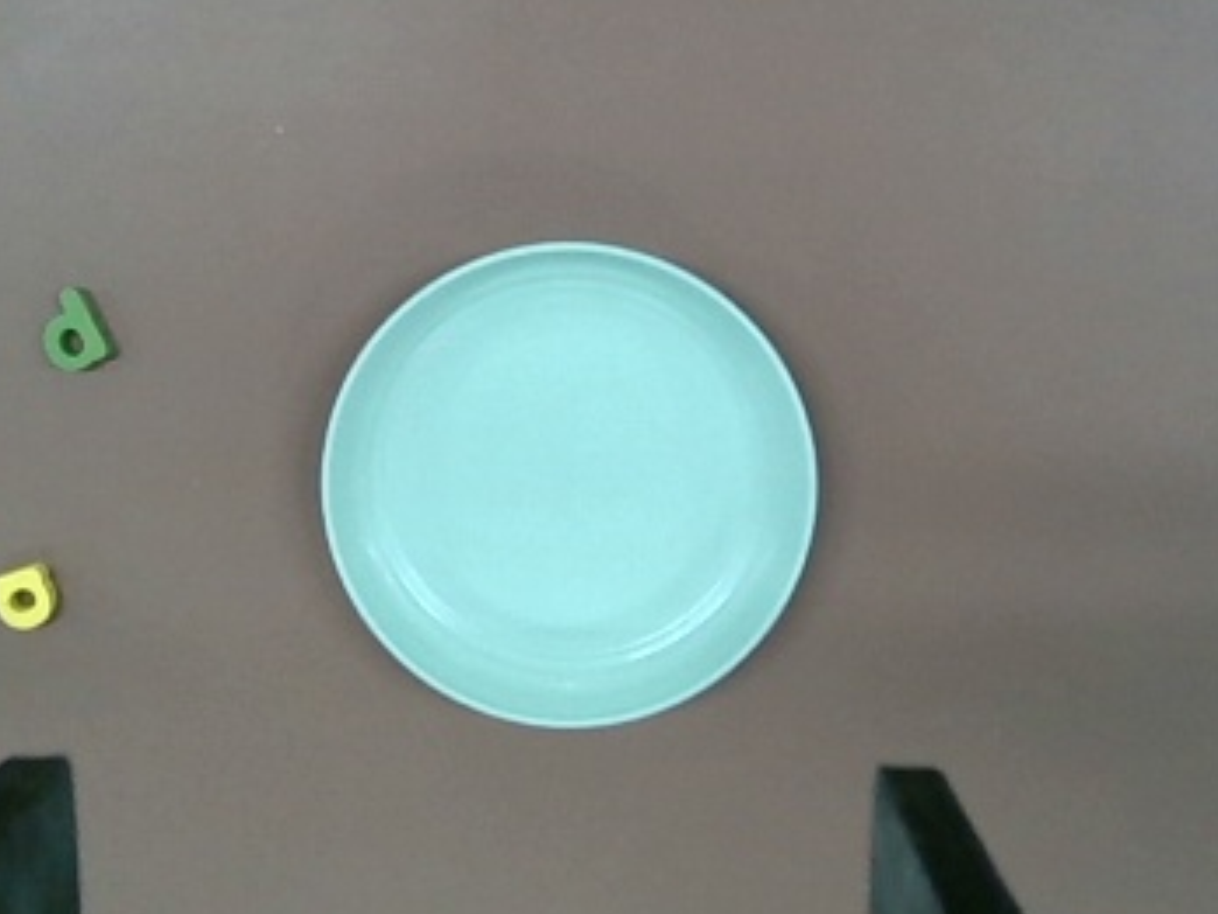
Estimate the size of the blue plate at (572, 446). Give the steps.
Physical span ≈ 19.8 cm
Edges: (397, 313), (741, 657)
Span in the image = √((741 - 397)² + (657 - 313)²) = 486 px
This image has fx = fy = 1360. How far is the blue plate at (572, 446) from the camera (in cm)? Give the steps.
Distance = focal length · physical span / span in the image = 1360 · 19.8 / 486 = 55.4 cm
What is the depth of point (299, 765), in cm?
58.6
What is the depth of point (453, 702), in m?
0.580
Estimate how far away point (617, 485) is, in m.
0.563
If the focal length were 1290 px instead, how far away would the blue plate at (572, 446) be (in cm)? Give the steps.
Distance = focal length · physical span / span in the image = 1290 · 19.8 / 486 = 52.6 cm
